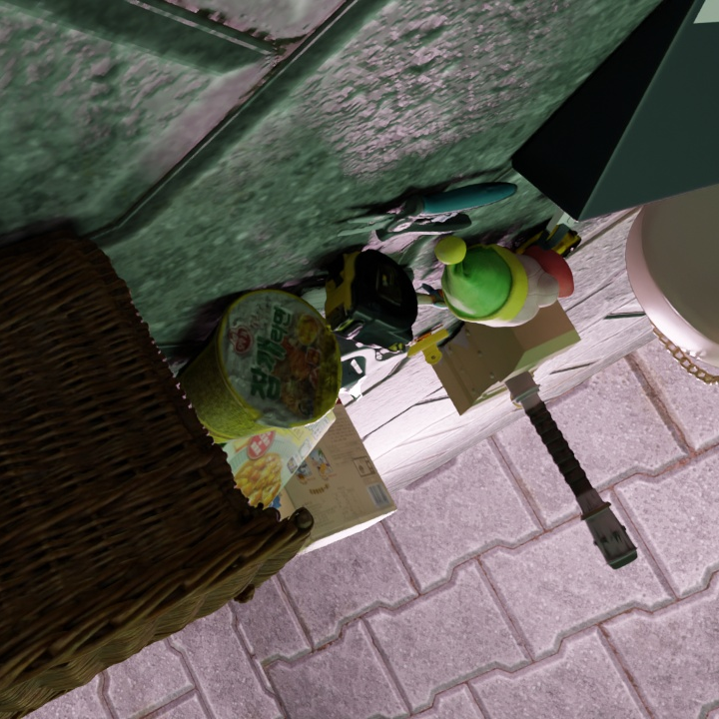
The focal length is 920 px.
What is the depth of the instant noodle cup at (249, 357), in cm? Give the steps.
Edge pixels: (176, 377), (341, 376)
Physical size ≈ 11.7 cm
Apparent size = √((341 − 176)² + (377 − 376)²) = 165 px
Depth = focal length × physical size ÷ apparent size = 920 × 11.7 ÷ 165 = 65.2 cm
